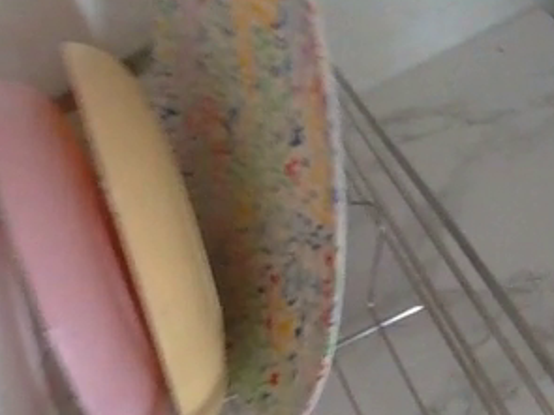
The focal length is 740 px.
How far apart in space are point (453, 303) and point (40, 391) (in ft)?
0.75

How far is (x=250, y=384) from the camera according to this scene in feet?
1.19

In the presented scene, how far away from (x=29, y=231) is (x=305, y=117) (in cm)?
10.9

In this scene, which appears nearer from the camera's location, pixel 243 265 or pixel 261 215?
pixel 261 215

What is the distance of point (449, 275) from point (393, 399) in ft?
0.27

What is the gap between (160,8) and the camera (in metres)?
0.43

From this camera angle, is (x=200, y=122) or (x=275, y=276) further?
(x=200, y=122)

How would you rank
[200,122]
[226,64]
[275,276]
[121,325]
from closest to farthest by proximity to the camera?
[121,325] < [275,276] < [226,64] < [200,122]

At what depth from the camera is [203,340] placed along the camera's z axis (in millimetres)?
294

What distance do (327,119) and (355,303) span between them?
206mm

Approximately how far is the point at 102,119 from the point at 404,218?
0.23m

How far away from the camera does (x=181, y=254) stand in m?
0.28

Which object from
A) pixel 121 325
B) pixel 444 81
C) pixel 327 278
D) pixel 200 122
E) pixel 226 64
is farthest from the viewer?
pixel 444 81

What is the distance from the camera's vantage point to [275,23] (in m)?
0.29

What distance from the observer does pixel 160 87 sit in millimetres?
452

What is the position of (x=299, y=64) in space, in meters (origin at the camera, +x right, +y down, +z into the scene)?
(0.008, -0.049, 0.269)

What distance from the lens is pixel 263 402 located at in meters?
0.35

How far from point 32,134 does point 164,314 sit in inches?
3.58

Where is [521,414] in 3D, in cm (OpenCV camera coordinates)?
(12.4, 10.5, 37.0)

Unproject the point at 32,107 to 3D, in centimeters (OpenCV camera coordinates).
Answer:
(-10.2, -4.1, 31.4)

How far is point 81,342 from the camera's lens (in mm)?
274

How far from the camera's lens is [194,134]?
1.362 feet

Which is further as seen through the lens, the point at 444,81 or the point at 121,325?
the point at 444,81
